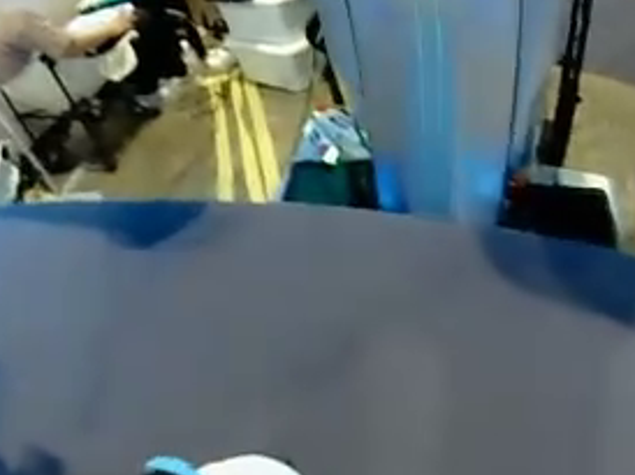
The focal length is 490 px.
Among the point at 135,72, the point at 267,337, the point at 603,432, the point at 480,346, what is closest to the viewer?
the point at 603,432

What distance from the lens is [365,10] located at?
625 mm

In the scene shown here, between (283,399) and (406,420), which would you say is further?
(283,399)

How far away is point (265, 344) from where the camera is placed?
37.8cm

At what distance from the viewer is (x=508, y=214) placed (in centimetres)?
101.3

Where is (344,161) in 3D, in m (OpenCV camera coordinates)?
(0.062, -0.182, 1.149)

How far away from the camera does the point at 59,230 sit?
0.533 metres

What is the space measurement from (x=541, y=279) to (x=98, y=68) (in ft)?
6.395

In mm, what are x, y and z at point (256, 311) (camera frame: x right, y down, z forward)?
(-51, 61, 401)

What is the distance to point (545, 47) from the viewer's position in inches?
24.61

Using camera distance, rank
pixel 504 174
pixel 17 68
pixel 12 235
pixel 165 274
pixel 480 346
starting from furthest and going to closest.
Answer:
pixel 17 68
pixel 504 174
pixel 12 235
pixel 165 274
pixel 480 346

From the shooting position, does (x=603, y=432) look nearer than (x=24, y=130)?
Yes

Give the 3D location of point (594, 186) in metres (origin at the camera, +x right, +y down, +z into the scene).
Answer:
(0.630, -0.153, 1.006)

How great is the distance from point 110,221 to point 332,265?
0.883 feet

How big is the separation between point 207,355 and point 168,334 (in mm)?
47

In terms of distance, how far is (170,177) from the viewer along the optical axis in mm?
1833

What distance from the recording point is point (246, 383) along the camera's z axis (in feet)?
1.173

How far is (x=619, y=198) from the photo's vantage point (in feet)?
4.616

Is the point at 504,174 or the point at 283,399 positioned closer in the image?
the point at 283,399

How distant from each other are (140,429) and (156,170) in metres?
1.676

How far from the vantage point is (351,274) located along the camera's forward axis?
1.343 ft

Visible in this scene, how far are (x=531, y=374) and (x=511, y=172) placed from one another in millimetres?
553

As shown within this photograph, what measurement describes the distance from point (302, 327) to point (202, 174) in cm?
150.3
